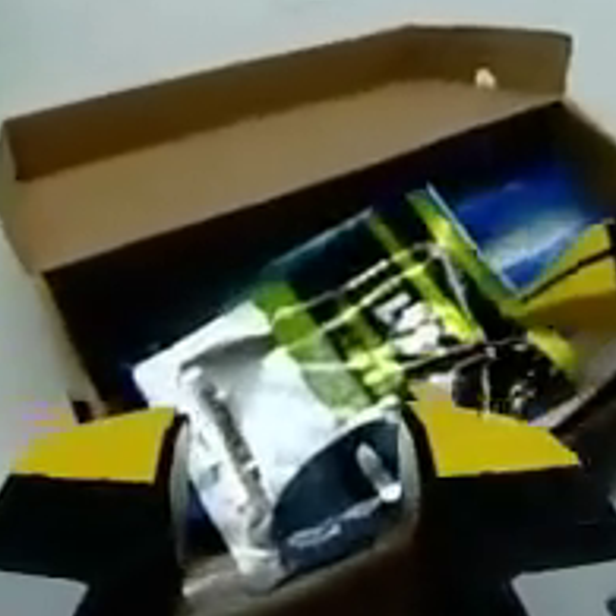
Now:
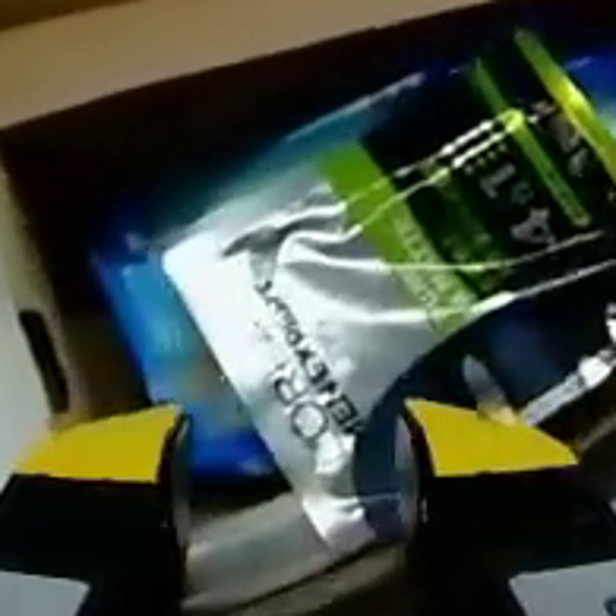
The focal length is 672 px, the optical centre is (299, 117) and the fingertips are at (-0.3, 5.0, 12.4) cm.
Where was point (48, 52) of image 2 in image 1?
[80, 197]
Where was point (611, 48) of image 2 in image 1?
[548, 166]
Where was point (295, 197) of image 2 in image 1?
[277, 309]
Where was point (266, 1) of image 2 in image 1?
[259, 145]
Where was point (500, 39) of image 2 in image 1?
[456, 166]
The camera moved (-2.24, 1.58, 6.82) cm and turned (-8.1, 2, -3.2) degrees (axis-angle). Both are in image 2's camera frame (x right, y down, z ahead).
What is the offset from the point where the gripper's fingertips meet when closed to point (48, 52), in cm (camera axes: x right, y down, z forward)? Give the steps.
Same point in image 1: (80, 197)
Lens distortion: too large to triangulate
Estimated depth ≈ 26.7 cm
Right of the camera ≈ -10.5 cm
Down from the camera ≈ -2.7 cm
From the fingertips = (right, down, depth) − fingertips = (-10.5, -2.7, 26.7) − (-0.3, 5.0, 12.4) = (-10.2, -7.7, 14.3) cm
Would the fingertips close on that exact spot? no
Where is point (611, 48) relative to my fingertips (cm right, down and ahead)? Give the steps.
Same point in image 1: (548, 166)
Lens distortion: too large to triangulate
Estimated depth ≈ 30.0 cm
Right of the camera ≈ 15.2 cm
Down from the camera ≈ -3.3 cm
From the fingertips = (right, down, depth) − fingertips = (15.2, -3.3, 30.0) − (-0.3, 5.0, 12.4) = (15.5, -8.3, 17.6) cm
Would the fingertips close on that exact spot? no
